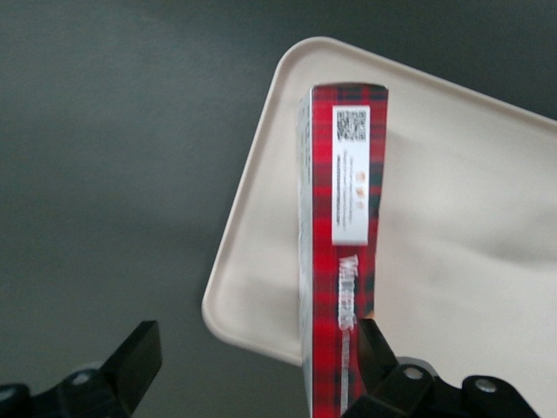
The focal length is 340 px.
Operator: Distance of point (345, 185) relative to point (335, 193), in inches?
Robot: 0.3 in
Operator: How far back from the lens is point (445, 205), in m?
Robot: 0.283 m
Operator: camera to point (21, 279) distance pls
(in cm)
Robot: 31.1 cm
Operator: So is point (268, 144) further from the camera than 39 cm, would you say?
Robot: nope
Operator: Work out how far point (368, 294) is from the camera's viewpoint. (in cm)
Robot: 20.3 cm
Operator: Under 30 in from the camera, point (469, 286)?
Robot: yep
